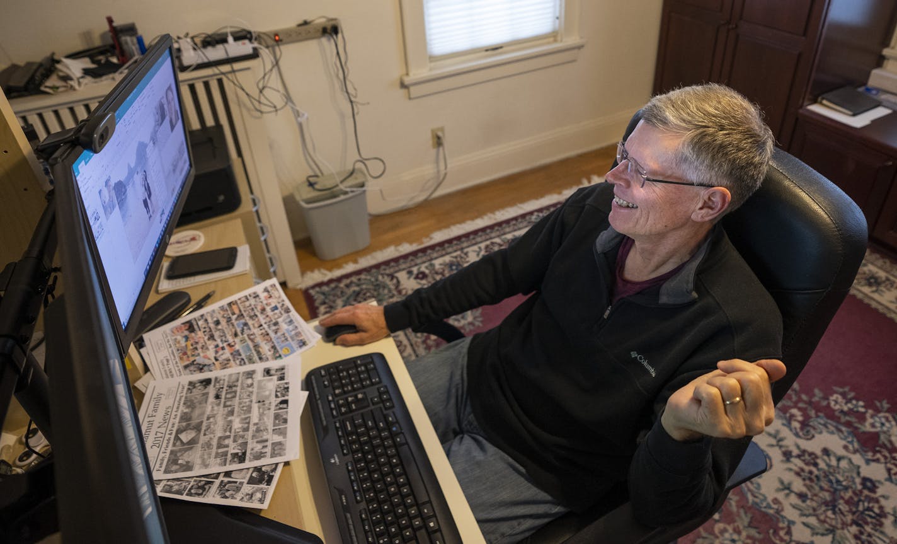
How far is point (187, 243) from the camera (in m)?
1.461
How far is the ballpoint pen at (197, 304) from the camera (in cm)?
124.9
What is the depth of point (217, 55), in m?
2.029
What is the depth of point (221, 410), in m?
0.951
